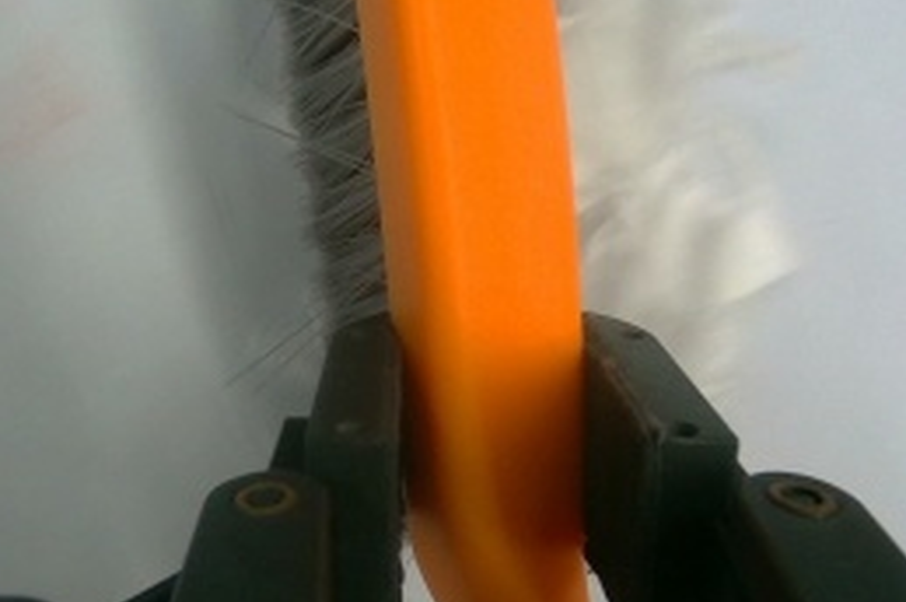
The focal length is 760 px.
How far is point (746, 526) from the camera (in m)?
0.069
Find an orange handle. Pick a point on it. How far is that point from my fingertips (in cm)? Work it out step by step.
Where the fingertips would meet: at (478, 379), depth: about 11.2 cm
Orange handle: at (463, 71), depth: about 8.5 cm
Forward = object depth - fingertip depth = 8.5 - 11.2 = -2.7 cm
Right of the fingertips: about -0.4 cm
Down from the fingertips: about -3.6 cm
Straight-line distance = sqrt(forward^2 + right^2 + down^2) = sqrt((-2.7)^2 + (-0.4)^2 + (-3.6)^2) = 4.5 cm
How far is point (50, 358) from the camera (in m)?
0.146
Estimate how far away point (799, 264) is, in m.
0.191
